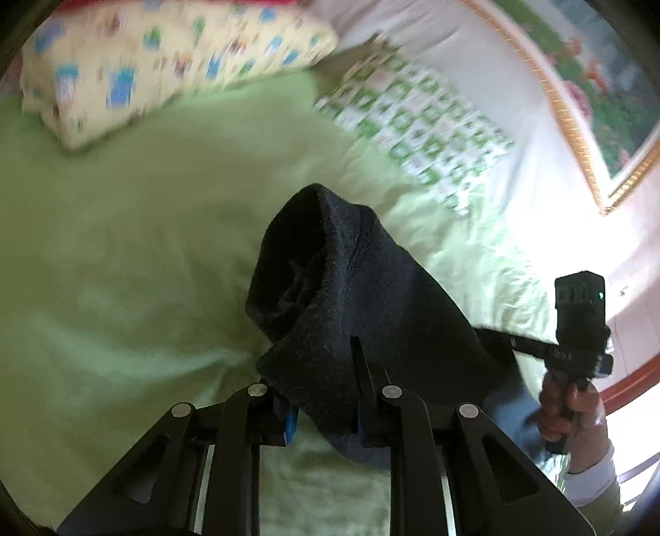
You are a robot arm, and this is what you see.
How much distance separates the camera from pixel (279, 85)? Around 32.5 cm.
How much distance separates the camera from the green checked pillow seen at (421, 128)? Around 36.5 cm.
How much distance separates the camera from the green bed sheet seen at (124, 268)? Around 12.3 cm.
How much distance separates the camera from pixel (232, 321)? Around 15.5 cm.
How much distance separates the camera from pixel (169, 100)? Around 17.8 cm.
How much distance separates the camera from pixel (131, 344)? Around 10.9 cm.
